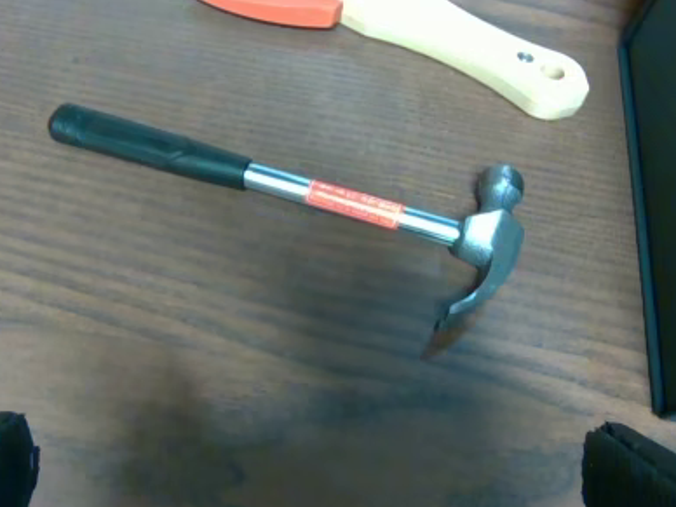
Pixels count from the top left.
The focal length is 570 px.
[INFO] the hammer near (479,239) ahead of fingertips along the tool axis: 107 millimetres
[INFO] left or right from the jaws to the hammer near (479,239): Right
